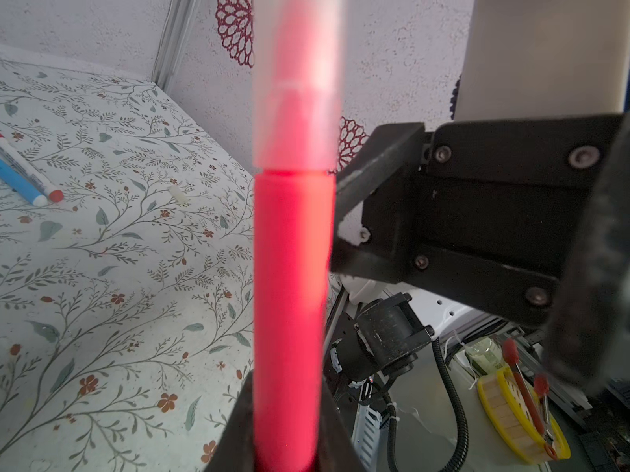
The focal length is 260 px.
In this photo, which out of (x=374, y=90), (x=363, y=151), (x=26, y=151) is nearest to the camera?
(x=363, y=151)

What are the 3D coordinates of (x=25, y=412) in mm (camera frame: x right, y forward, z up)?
(-233, 190, -135)

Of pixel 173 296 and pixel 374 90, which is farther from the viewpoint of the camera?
pixel 374 90

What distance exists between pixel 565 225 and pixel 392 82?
55.5cm

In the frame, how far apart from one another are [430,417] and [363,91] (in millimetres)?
615

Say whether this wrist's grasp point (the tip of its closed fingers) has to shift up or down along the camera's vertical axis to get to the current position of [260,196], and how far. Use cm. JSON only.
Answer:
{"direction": "up", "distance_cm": 5.7}

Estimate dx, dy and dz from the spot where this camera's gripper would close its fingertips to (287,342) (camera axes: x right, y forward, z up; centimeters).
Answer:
(0.6, -4.1, 3.0)

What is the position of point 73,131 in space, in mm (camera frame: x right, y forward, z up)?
(-402, 397, 163)

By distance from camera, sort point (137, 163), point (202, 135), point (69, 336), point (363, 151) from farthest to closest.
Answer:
point (202, 135)
point (137, 163)
point (69, 336)
point (363, 151)

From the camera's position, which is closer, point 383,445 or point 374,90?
point 383,445

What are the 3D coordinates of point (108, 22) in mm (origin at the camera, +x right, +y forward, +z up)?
(-458, 534, 444)

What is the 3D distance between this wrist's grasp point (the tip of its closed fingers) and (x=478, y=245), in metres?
0.093

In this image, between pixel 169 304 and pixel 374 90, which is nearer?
pixel 169 304

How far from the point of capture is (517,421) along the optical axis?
58.5cm

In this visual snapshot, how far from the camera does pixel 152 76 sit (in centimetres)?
69.4

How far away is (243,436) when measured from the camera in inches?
2.48

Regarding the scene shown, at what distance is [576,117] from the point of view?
90 millimetres

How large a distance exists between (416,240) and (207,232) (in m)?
0.394

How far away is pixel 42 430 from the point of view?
0.191m

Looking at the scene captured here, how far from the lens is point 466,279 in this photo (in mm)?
119

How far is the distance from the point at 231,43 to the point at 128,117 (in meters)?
0.315

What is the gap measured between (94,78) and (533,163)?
75.9cm

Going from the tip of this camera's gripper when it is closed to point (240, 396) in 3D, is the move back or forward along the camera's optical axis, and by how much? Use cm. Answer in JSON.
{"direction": "back", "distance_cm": 1.8}

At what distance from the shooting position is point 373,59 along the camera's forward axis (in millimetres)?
561

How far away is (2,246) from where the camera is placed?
0.243m

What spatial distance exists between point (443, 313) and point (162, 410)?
0.345 meters

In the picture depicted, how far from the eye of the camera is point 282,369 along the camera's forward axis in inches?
2.14
